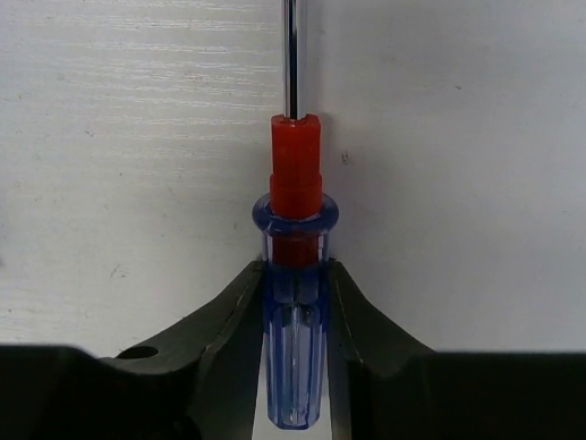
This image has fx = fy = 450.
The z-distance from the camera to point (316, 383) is 150 millimeters.
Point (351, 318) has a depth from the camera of 94 millimeters.
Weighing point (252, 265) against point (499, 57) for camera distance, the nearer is point (499, 57).
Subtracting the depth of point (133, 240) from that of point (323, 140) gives -21 millimeters.
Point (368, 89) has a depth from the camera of 117 millimeters.
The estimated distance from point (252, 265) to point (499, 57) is 89 millimeters.
